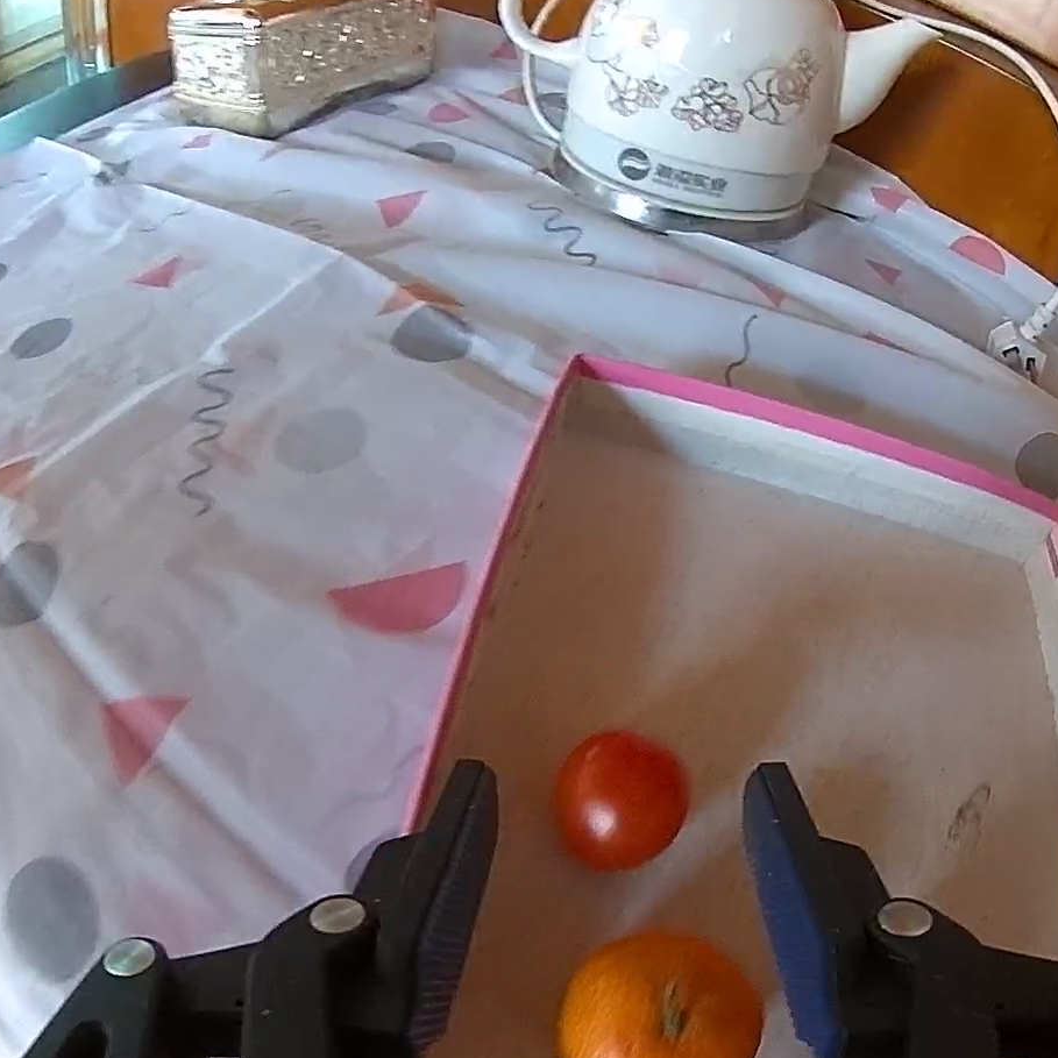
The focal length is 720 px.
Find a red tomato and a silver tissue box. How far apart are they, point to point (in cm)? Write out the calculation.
Red tomato: at (619, 796), depth ≈ 14.7 cm
Silver tissue box: at (270, 50), depth ≈ 31.0 cm
Offset in the image plane ≈ 43.5 cm
Depth offset = 31.0 − 14.7 = 16.3 cm
Straight-line distance = √(offset in the image plane² + depth offset²) = √(43.5² + 16.3²) = 46.5 cm
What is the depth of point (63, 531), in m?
0.176
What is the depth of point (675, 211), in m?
0.337
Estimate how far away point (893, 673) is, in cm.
20.4
